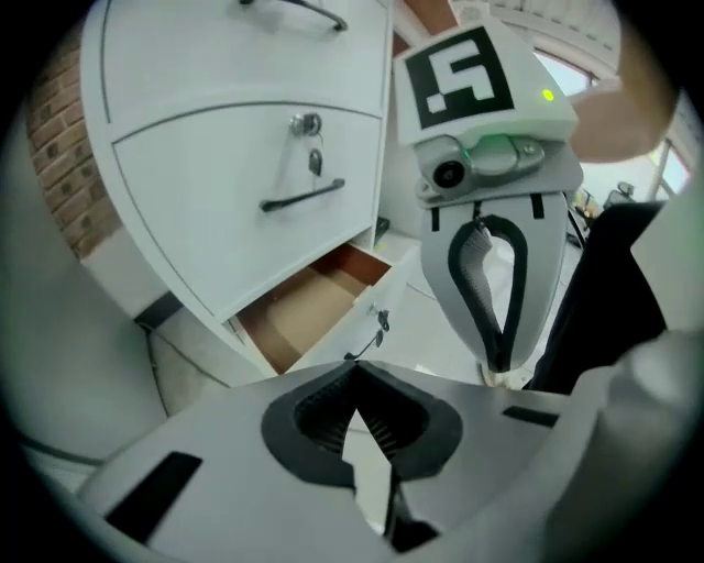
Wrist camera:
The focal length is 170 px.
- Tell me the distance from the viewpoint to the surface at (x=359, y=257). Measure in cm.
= 36
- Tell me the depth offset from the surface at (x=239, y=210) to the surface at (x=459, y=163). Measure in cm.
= -6
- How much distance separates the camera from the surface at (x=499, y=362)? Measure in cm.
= 7
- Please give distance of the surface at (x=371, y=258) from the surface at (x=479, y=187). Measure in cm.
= 28
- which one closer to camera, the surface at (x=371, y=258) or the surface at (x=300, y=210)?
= surface at (x=300, y=210)
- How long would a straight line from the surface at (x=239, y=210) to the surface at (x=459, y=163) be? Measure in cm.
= 16
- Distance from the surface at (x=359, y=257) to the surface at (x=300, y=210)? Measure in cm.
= 20
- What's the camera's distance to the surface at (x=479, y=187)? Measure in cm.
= 7
